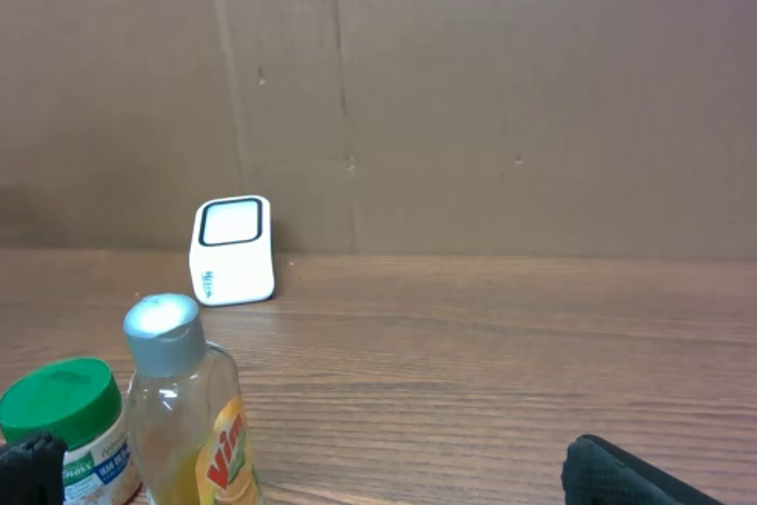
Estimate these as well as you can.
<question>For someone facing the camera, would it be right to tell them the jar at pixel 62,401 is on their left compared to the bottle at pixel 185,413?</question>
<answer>No.</answer>
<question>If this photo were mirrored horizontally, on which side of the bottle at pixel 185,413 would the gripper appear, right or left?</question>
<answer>Left.</answer>
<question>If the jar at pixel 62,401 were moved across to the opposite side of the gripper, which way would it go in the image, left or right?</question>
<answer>Right.</answer>
